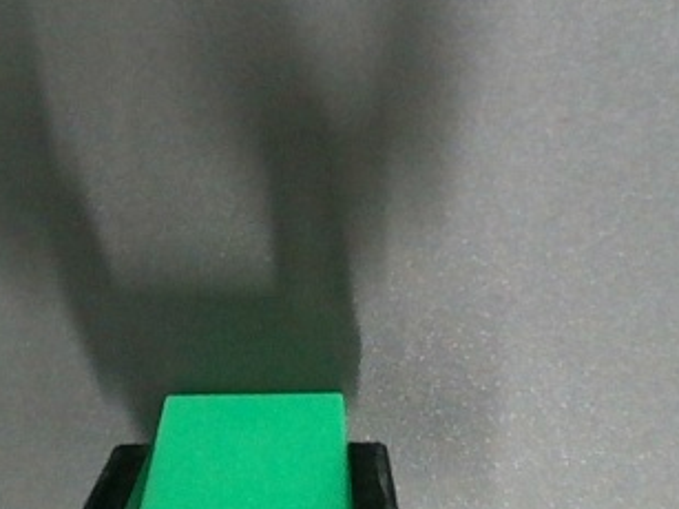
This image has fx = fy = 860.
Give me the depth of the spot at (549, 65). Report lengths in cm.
13.6
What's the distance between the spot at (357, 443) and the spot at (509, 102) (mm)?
68
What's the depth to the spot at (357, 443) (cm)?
16.1
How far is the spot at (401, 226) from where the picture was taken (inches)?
5.9
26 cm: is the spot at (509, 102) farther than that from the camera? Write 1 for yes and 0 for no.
0
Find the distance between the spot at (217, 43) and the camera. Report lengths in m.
0.134
